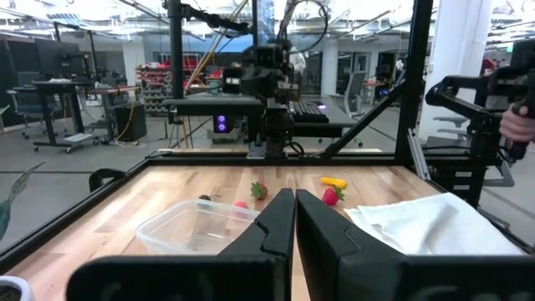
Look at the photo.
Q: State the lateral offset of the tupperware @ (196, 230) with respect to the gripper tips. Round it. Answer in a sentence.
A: I need to move sideways to line up with the tupperware @ (196, 230), and the move is 15 centimeters to the left.
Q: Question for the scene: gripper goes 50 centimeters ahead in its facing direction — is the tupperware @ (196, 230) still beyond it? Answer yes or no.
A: no
